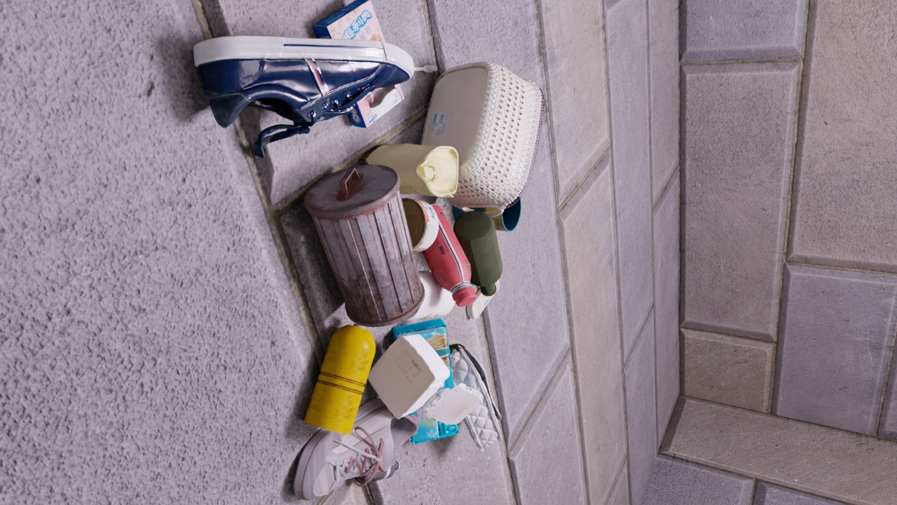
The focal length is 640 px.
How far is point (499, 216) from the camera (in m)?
1.163
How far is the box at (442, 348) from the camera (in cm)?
112.2
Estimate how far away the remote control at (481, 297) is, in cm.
134.7
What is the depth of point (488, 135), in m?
1.023
